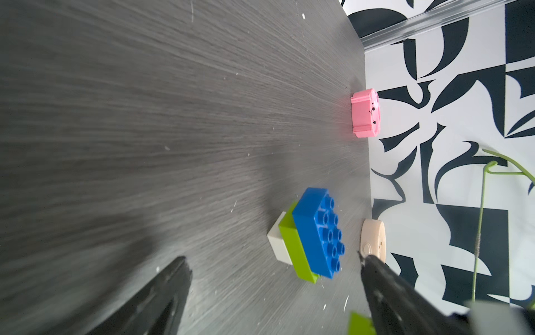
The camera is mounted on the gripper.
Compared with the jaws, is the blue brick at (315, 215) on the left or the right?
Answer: It's right for the blue brick at (315, 215).
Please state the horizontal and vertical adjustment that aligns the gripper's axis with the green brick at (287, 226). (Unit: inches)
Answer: Move 0.5 in right and 1.0 in down.
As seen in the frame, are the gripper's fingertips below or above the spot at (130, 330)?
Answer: In the frame, the gripper's fingertips are above the spot at (130, 330).
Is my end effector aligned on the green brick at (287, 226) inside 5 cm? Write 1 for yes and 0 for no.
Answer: 1
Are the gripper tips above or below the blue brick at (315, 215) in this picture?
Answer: The gripper tips appear below the blue brick at (315, 215) in the picture.
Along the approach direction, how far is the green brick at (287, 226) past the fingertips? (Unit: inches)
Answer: Approx. 2.0 in.
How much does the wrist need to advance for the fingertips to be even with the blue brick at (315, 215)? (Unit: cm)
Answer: Around 4.1 cm forward.
